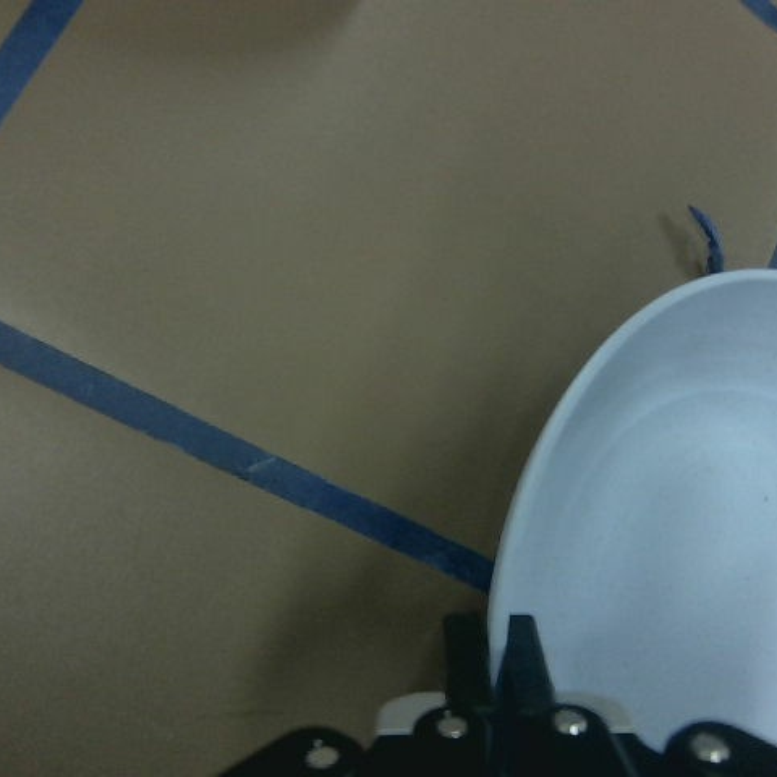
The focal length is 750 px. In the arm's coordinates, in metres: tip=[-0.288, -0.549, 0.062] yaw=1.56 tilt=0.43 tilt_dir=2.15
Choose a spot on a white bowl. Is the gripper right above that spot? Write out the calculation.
White bowl: at (722, 554)
Where the gripper would land: (397, 613)
Error right in the picture ~ 0.084 m
Error up in the picture ~ 0.017 m
Picture right, in the arm's axes = (cos(yaw), sin(yaw)) = (cos(1.56), sin(1.56)) = (0.011, 1.000)
Picture up, in the arm's axes = (-sin(yaw), cos(yaw)) = (-1.000, 0.011)
Move = error right * picture right + error up * picture up = 0.084 * (0.011, 1.000) + 0.017 * (-1.000, 0.011) = (-0.016, 0.084) m
New position = tip + move = (-0.288, -0.549) + (-0.016, 0.084) = (-0.304, -0.465) m
Length of the move = sqrt((-0.016)**2 + 0.084**2) = 0.086 m
Lined up (within 0.02 m)? 0.086 >= 0.02, so no
